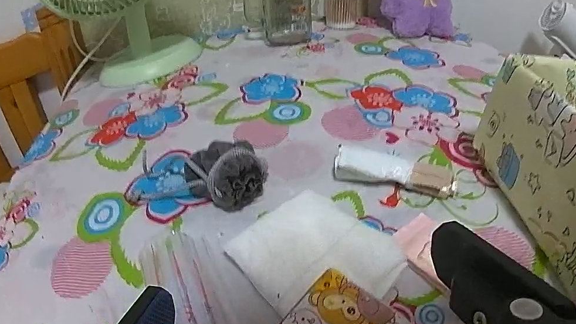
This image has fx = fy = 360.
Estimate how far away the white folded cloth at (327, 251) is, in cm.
20.2
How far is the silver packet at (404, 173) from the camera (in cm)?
27.1
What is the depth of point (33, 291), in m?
0.19
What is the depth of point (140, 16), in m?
0.45
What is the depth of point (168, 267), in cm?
20.8
